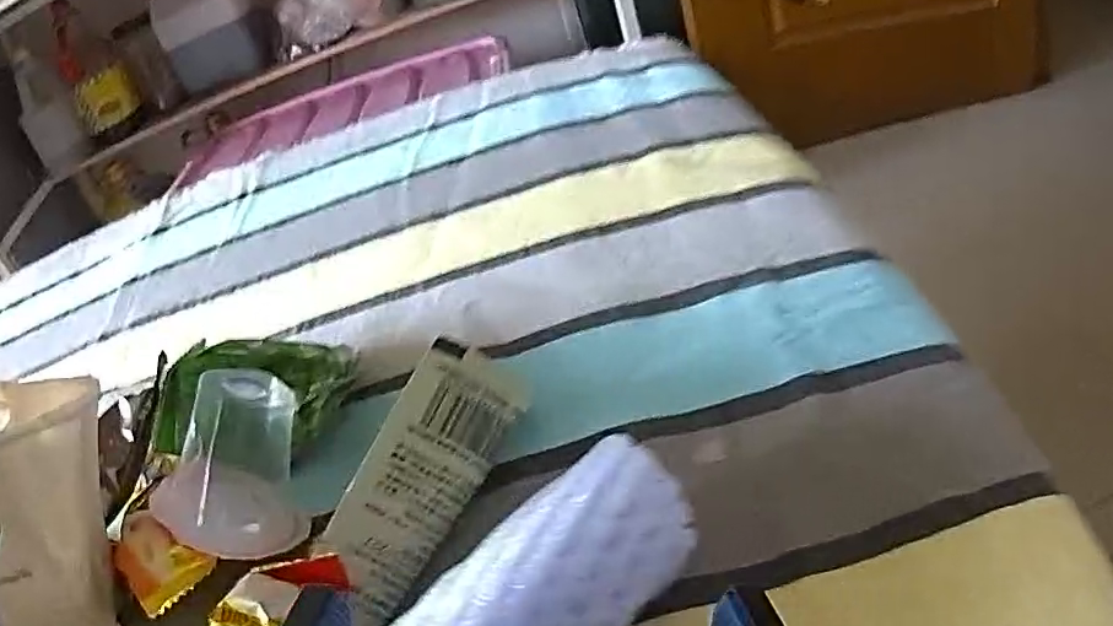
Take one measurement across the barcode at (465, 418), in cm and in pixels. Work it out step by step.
Physical size ≈ 2.1 cm
Edges: (431, 399), (501, 438)
Apparent size = sqrt((501 - 431)^2 + (438 - 399)^2) = 80 px
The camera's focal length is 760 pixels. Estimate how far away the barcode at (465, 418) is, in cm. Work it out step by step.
Distance from the camera = focal length * physical size / apparent size = 760 * 2.1 / 80 = 19.9 cm
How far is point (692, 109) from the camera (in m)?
0.326
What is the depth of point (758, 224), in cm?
25.1
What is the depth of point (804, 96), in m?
1.134
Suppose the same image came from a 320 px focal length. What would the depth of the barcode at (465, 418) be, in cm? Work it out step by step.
Distance from the camera = focal length * physical size / apparent size = 320 * 2.1 / 80 = 8.4 cm
